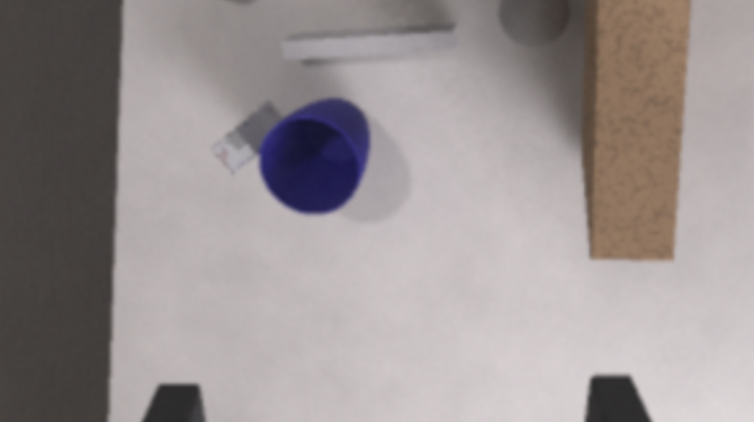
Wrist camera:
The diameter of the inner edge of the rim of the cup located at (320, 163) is 57 mm.
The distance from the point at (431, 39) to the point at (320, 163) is 112 mm.
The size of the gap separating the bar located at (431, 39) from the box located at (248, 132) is 37 mm.
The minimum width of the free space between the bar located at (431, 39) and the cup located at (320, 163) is 25 mm.
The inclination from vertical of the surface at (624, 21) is 90 deg.
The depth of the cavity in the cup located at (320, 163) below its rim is 67 mm.
